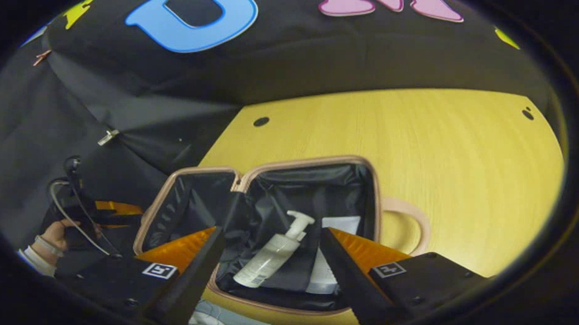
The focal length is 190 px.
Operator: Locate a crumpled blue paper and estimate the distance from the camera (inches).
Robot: I don't see a crumpled blue paper.
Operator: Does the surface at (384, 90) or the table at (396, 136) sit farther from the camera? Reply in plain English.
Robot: The surface at (384, 90), I'd say.
